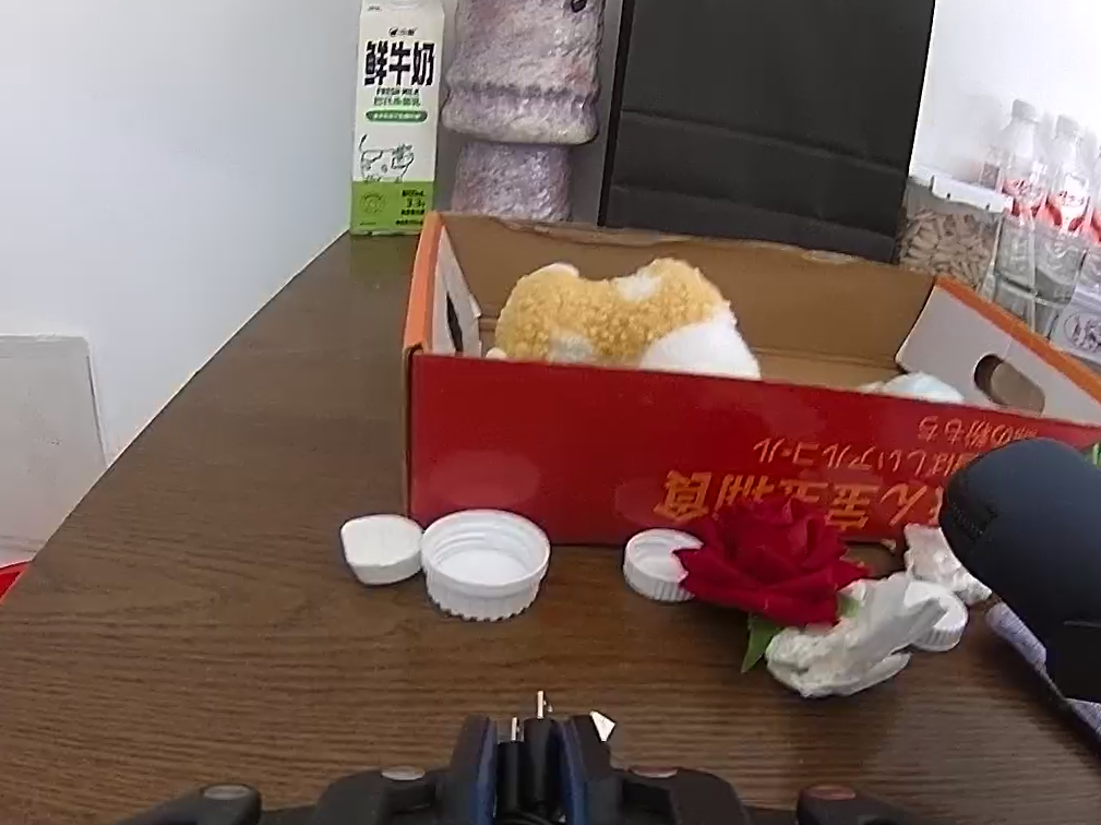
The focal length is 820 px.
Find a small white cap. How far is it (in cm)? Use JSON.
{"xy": [382, 546], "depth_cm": 26.6}
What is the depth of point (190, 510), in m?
0.296
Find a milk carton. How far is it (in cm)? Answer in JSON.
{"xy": [401, 13], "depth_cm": 57.4}
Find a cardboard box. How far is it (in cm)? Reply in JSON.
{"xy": [594, 452], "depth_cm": 27.1}
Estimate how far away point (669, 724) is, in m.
0.228
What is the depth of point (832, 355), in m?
0.499
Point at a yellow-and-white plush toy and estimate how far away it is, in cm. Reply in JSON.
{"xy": [655, 319], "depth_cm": 32.9}
